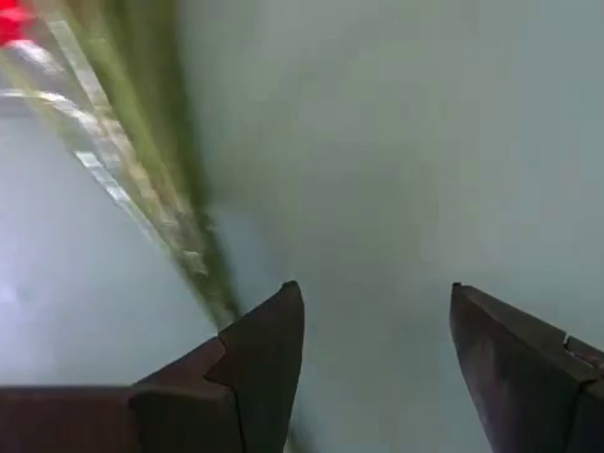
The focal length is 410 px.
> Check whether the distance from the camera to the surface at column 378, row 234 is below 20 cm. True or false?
True.
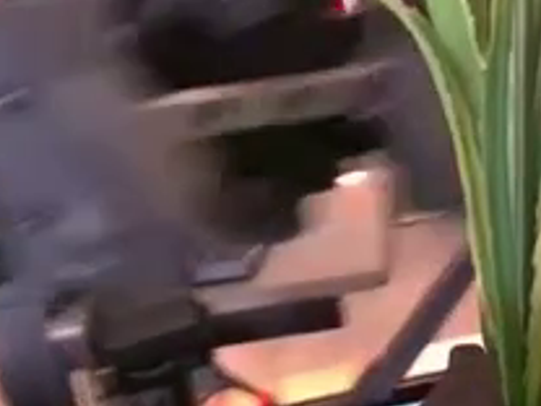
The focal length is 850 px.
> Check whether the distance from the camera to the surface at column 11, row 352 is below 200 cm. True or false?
True.
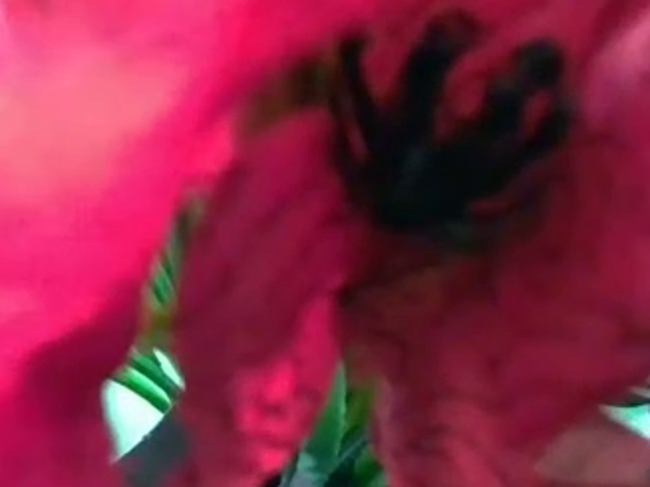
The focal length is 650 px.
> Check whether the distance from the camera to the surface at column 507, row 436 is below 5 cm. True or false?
False.
